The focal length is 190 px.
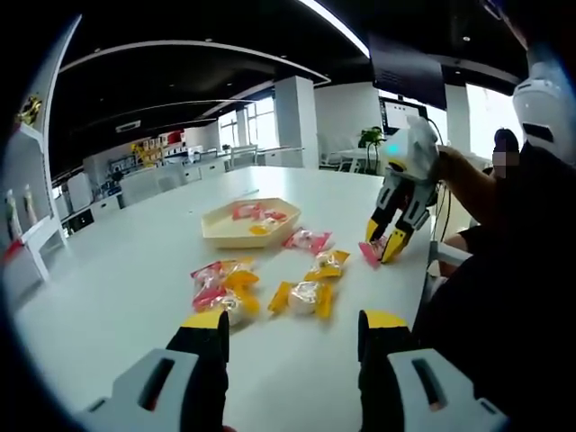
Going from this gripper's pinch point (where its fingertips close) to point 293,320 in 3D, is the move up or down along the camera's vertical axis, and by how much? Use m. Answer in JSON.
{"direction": "down", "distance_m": 0.057}

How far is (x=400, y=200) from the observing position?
0.865 ft

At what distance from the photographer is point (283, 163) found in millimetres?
3556

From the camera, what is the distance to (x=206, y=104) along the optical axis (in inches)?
179.81

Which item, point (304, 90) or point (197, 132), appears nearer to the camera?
point (304, 90)

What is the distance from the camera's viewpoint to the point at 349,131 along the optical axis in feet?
13.813

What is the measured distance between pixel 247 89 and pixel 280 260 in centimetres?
534.9

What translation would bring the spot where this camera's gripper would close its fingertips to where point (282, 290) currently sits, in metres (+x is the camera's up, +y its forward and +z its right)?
(-0.032, 0.090, -0.011)

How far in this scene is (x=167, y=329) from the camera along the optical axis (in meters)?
0.160

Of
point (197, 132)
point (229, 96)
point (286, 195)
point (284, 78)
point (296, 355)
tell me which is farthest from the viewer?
point (197, 132)

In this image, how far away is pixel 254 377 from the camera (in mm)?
121

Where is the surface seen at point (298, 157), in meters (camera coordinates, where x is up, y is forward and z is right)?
(1.336, 3.879, 0.094)

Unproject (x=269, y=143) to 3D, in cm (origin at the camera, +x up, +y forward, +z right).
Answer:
(221.0, 515.4, -70.2)

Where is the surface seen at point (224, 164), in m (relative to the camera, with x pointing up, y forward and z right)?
(0.833, 2.620, -1.033)

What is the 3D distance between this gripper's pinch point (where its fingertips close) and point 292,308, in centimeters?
8.2

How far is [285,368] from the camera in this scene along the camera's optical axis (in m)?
0.131

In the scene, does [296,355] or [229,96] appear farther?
[229,96]

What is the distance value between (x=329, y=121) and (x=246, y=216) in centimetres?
479.9

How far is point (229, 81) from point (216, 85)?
348mm

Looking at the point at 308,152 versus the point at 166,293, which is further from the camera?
the point at 308,152

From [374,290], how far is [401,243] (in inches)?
3.01

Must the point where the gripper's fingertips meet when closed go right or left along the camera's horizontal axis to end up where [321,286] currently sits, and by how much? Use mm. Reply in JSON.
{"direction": "right", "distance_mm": 34}

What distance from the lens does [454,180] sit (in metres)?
0.223

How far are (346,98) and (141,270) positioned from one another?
5.075 metres

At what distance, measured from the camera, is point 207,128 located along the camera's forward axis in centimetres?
566.7

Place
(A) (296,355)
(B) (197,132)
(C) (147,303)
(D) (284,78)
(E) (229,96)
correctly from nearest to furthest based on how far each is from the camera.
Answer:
(A) (296,355), (C) (147,303), (D) (284,78), (E) (229,96), (B) (197,132)

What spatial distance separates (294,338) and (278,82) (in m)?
4.887
